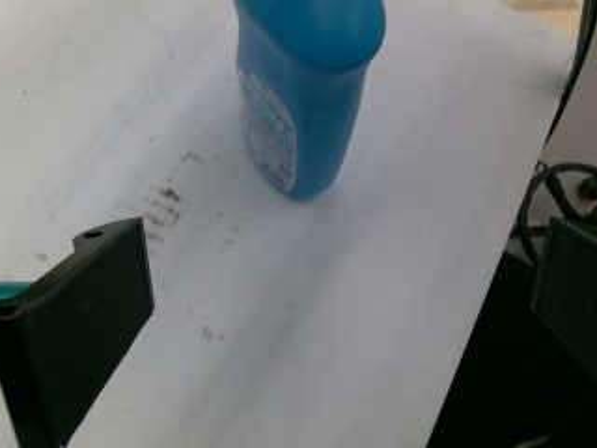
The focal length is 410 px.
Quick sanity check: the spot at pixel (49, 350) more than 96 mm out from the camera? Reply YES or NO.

NO.

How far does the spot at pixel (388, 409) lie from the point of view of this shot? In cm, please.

The depth is 27.2 cm.

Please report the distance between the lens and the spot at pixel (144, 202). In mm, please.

Its depth is about 297 mm.

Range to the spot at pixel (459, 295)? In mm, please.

About 297 mm from the camera.

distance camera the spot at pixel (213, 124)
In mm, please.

Maybe 318 mm.

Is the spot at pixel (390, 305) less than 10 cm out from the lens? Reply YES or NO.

NO.

